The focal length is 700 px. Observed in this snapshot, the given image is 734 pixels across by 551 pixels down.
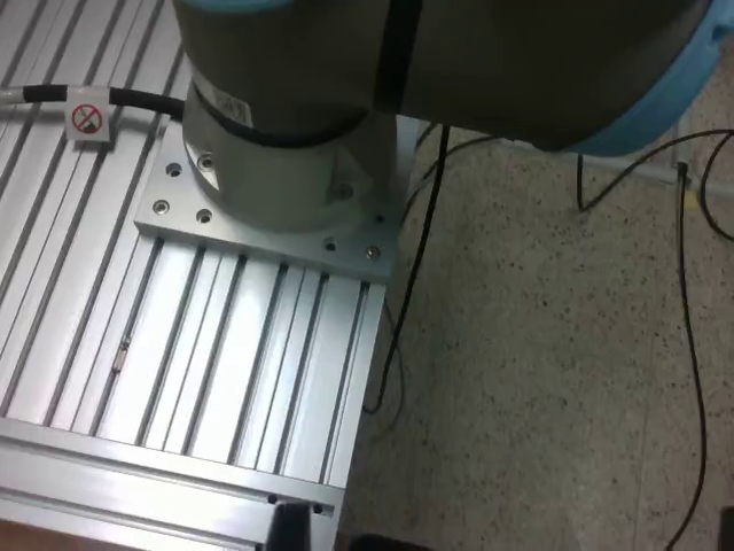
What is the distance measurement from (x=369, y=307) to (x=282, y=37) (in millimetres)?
227

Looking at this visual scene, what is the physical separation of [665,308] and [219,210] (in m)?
1.13

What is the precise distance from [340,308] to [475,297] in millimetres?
889

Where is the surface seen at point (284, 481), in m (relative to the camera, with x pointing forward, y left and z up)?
(0.447, 0.051, -0.130)

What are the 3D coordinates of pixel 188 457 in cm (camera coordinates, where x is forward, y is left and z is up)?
(44.7, 11.2, -11.4)

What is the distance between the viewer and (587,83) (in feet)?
0.96

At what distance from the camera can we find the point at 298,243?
0.49 metres

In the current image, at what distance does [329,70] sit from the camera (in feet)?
1.08

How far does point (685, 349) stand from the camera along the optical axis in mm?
1356

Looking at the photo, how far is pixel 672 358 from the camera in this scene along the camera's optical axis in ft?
4.42

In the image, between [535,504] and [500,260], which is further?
[500,260]

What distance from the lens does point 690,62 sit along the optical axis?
0.29 metres

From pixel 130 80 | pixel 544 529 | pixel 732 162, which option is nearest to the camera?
pixel 130 80

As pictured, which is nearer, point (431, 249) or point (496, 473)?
point (496, 473)

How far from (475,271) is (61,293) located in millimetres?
984

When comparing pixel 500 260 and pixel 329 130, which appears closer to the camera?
pixel 329 130

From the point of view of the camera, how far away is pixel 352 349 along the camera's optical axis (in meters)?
0.49

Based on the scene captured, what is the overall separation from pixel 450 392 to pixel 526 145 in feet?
1.83

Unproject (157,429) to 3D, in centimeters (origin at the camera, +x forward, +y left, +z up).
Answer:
(45.8, 13.5, -9.9)

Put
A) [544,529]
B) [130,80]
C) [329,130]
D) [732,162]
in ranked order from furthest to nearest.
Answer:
[732,162]
[544,529]
[130,80]
[329,130]

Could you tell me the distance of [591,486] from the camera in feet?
4.11

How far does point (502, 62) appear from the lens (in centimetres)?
29.6

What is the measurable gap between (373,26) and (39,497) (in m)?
0.34
